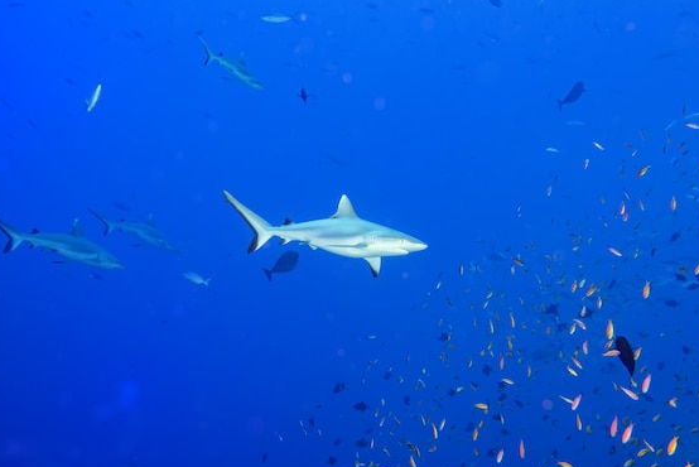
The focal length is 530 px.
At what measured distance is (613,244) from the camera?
35896 millimetres

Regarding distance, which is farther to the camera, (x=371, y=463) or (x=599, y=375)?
(x=599, y=375)

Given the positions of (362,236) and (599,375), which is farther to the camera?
(599,375)

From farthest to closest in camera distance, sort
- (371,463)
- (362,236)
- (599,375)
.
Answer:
(599,375) → (371,463) → (362,236)

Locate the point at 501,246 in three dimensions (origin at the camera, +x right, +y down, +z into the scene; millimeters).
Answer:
(13172, 1154, 45592)

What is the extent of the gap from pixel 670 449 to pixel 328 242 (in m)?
4.28

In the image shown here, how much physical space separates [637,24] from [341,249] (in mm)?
44416

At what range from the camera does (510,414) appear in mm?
36867

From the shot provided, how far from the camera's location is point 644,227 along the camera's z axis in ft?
118

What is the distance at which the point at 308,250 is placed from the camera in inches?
1549

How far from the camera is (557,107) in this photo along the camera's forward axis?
45.6 m

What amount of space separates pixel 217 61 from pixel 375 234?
7002 millimetres

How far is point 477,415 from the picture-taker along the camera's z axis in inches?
1198

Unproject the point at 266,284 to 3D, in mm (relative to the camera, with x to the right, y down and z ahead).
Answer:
(-7399, 4580, 47451)

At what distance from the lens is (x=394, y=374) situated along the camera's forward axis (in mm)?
41155

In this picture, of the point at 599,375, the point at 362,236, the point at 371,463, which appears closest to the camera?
the point at 362,236

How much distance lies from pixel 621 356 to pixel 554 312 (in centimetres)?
686

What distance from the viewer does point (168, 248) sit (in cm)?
1419

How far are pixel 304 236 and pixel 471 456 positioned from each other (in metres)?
32.8

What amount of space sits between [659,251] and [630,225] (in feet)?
20.1

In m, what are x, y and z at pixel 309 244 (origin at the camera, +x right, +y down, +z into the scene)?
(-0.41, 0.11, 5.44)

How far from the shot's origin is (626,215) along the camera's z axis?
34.8 ft
